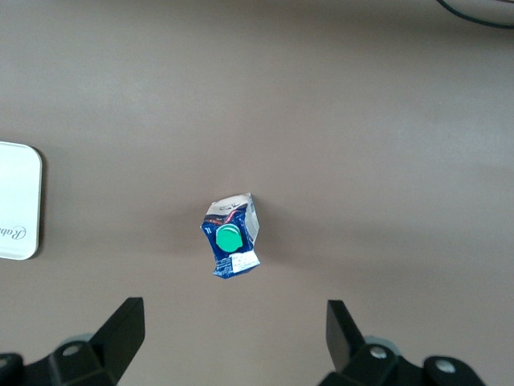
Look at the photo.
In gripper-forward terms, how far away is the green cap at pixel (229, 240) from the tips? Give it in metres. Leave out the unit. 0.224
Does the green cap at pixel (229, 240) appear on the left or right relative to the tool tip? left
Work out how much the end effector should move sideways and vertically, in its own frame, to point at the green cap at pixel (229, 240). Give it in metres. left 0.024, down 0.024
